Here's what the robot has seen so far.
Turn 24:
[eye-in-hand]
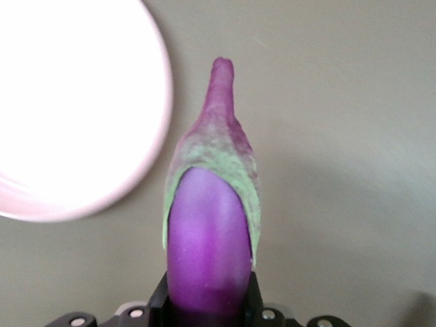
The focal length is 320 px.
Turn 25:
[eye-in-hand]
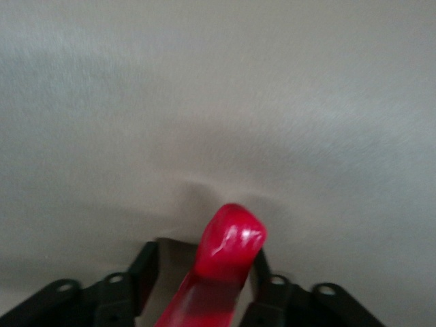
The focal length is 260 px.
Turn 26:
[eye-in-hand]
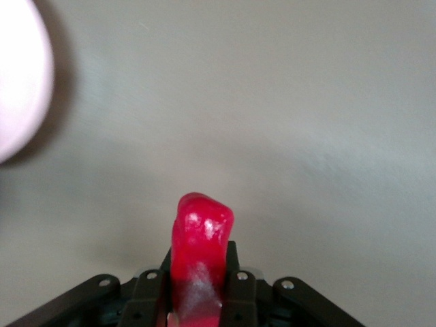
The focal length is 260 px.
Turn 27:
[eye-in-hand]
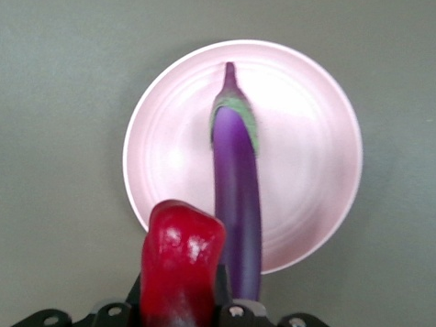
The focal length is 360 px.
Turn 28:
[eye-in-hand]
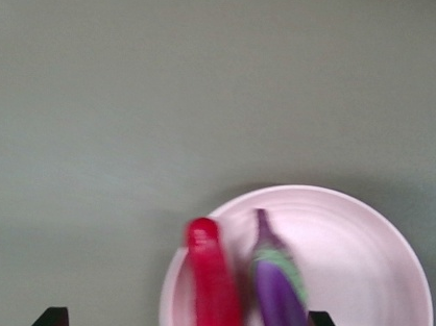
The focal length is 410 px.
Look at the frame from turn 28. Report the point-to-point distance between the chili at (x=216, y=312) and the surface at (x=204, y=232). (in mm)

roughly 57 millimetres

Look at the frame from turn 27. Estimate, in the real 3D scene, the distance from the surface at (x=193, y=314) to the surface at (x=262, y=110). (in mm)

The distance is about 225 millimetres.

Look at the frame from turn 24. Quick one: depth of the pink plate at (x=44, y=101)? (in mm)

I'd estimate 257 millimetres.

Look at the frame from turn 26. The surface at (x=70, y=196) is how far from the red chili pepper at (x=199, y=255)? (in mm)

Straight line: 207 millimetres.

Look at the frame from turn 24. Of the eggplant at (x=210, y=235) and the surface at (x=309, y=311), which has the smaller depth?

The eggplant at (x=210, y=235) is nearer.

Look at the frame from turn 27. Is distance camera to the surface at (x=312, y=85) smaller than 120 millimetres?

nope

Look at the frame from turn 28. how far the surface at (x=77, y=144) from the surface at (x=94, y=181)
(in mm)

About 36 millimetres, straight-line.

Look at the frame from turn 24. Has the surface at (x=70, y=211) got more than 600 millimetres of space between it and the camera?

nope

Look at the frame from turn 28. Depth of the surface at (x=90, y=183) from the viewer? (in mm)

342 millimetres, roughly.

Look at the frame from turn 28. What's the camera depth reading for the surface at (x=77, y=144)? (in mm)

Approximately 345 millimetres.

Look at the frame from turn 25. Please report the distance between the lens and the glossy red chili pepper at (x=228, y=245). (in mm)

I'd estimate 120 millimetres.

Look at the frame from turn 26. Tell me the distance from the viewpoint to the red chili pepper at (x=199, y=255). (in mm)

It's 111 millimetres away.

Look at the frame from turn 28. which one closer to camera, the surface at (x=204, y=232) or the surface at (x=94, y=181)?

The surface at (x=204, y=232) is closest.

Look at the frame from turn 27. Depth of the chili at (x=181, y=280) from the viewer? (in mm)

Somewhere near 110 millimetres.

